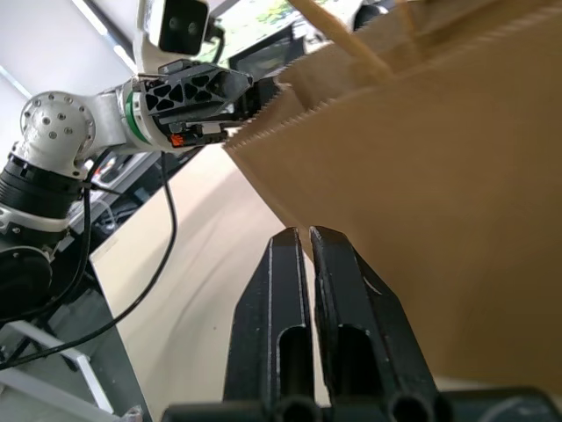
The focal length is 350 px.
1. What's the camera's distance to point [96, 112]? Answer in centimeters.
28.3 centimeters
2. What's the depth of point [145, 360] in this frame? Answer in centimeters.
31.6 centimeters
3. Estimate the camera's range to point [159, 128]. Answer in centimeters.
27.3 centimeters
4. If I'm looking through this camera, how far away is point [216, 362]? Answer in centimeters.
26.7 centimeters
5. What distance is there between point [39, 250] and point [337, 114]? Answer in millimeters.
293 millimeters
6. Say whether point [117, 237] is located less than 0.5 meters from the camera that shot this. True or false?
false
